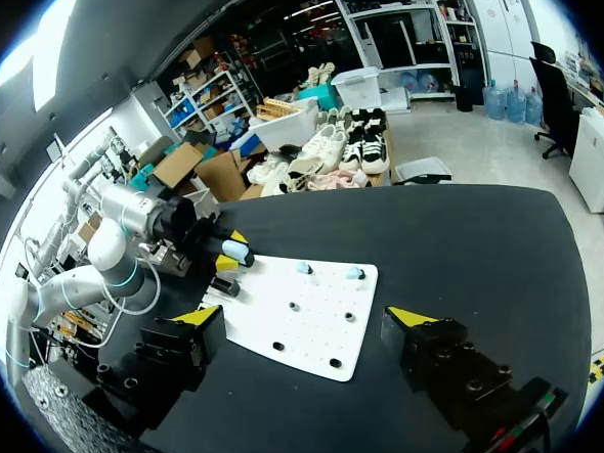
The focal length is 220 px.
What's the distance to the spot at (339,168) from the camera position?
about 88.0 cm

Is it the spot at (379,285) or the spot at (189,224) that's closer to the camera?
the spot at (379,285)

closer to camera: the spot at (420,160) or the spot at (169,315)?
the spot at (169,315)

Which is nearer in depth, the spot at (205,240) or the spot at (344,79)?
the spot at (205,240)

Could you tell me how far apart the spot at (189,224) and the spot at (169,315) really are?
about 22.3 cm

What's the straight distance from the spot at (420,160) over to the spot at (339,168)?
about 102.9 cm

